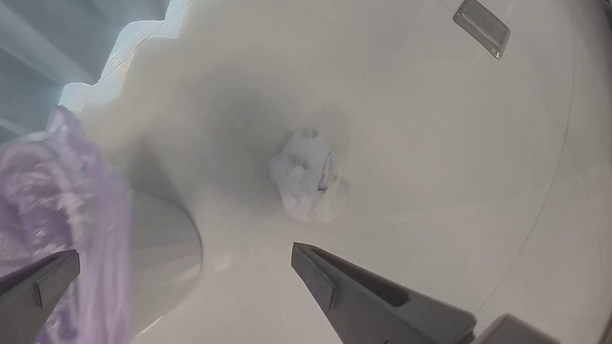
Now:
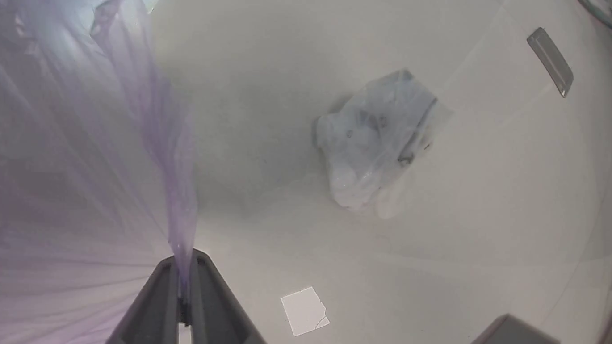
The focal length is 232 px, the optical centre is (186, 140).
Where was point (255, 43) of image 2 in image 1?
[213, 103]
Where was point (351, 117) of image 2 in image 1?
[287, 161]
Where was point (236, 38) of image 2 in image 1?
[198, 102]
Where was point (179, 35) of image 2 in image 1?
[154, 106]
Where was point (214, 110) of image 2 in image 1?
[194, 166]
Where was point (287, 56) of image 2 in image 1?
[239, 110]
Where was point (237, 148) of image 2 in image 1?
[217, 193]
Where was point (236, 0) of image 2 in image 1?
[191, 64]
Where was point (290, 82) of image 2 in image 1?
[245, 133]
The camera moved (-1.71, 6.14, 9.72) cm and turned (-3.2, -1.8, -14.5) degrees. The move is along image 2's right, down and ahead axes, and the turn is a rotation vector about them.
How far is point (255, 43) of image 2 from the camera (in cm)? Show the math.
Same point in image 1: (213, 103)
Lens distortion: too large to triangulate
Depth by eye: about 29.4 cm
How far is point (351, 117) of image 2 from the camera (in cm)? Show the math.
Same point in image 1: (287, 161)
Lens distortion: too large to triangulate
Depth by eye: about 17.7 cm
